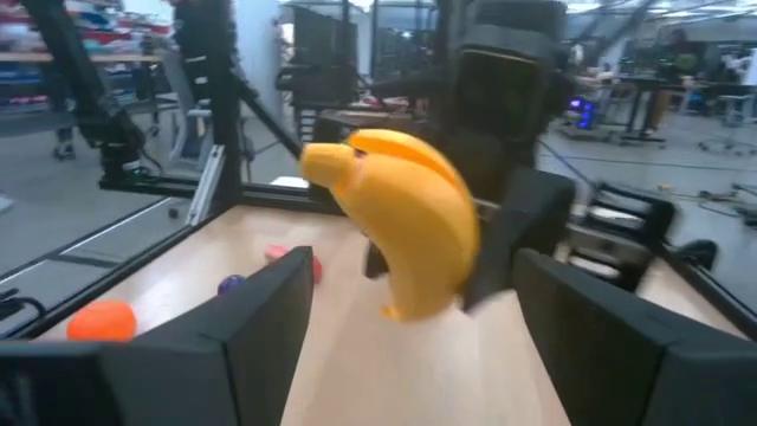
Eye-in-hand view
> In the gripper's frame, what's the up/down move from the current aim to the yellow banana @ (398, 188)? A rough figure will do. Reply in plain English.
Roughly 19 millimetres up.
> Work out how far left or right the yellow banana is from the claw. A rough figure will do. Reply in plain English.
4 millimetres left, approximately.
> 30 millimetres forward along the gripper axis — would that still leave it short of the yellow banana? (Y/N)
N
